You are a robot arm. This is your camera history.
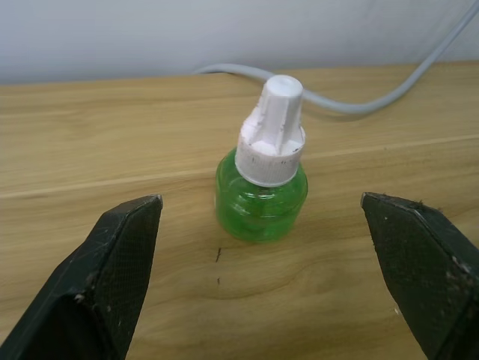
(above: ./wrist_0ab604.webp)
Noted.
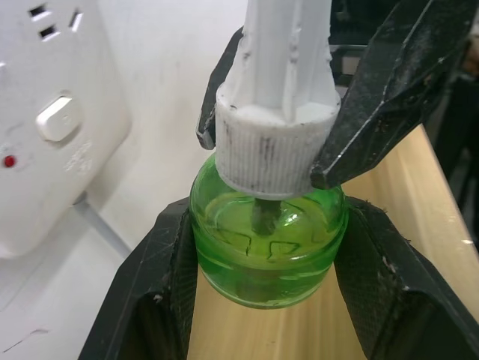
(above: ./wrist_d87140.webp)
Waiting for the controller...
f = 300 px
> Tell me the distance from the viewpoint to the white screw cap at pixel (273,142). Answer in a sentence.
The white screw cap at pixel (273,142) sits 5.5 cm from the camera.
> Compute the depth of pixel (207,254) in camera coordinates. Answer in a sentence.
The distance between the lens and pixel (207,254) is 7.6 cm.
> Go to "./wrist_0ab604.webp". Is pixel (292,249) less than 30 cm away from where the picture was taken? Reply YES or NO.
YES
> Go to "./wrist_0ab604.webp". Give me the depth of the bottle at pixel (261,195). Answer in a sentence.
The depth at the bottle at pixel (261,195) is 11.7 cm.
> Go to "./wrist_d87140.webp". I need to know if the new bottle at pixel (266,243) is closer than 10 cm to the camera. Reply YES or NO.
YES
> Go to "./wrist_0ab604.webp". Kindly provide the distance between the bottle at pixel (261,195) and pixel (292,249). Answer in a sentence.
Measured in 3D, the distance from the bottle at pixel (261,195) to pixel (292,249) is 4.2 cm.
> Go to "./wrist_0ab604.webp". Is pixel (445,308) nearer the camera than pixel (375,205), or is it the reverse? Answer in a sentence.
In the depth comparison of pixel (445,308) and pixel (375,205), the closer one is pixel (445,308).
